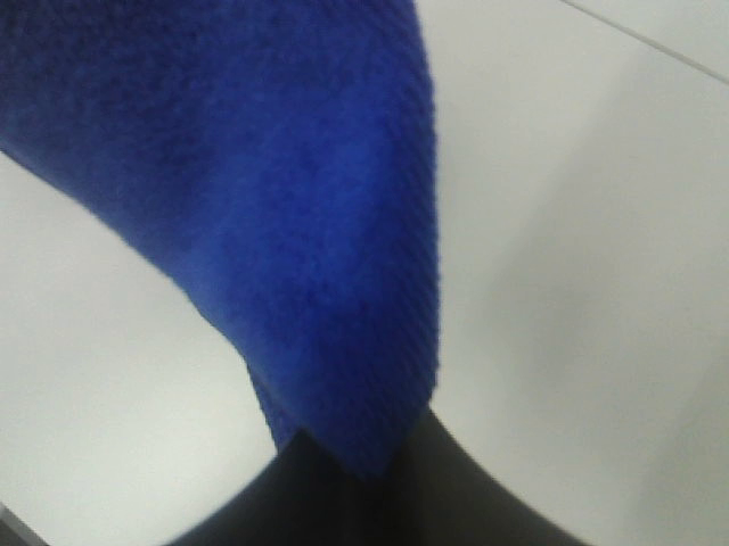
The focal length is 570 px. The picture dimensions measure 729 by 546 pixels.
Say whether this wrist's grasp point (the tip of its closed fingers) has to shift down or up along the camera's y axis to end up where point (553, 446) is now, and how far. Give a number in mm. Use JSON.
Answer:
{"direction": "down", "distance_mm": 106}

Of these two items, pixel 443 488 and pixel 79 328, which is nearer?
pixel 443 488

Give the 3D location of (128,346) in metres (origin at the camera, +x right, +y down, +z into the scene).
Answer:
(-0.180, 0.071, 0.438)

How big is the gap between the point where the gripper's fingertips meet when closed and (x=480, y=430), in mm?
317

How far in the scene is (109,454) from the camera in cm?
42.4

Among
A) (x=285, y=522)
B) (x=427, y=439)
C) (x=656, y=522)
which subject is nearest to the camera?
(x=285, y=522)

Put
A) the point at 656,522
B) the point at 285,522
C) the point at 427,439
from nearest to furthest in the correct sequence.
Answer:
the point at 285,522 < the point at 427,439 < the point at 656,522

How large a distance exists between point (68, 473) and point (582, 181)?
1.451 feet

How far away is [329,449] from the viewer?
0.082m

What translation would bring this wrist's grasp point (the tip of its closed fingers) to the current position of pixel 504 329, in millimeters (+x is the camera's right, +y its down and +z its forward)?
(103, 25, 303)

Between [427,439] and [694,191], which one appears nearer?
[427,439]

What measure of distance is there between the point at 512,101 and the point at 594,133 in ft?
0.222

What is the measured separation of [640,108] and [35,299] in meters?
0.494

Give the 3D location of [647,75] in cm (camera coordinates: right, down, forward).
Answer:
(22.2, -14.0, 45.2)

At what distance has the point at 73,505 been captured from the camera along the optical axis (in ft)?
1.374

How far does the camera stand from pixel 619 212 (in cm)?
43.4

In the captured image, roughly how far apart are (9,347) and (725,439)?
530 mm

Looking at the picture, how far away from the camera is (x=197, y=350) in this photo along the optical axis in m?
0.433

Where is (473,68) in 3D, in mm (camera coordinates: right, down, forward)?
(88, -150, 463)

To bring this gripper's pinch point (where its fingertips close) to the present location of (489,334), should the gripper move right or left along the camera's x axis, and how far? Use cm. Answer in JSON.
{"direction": "right", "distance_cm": 9.2}

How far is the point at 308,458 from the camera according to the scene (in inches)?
3.14

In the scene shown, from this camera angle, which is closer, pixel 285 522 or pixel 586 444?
pixel 285 522

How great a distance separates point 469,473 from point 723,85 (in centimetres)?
48.1

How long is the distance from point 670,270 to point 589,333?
7.7 centimetres

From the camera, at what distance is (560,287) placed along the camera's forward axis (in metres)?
0.426

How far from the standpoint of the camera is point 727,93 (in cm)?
44.5

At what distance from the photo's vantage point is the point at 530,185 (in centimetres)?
44.2
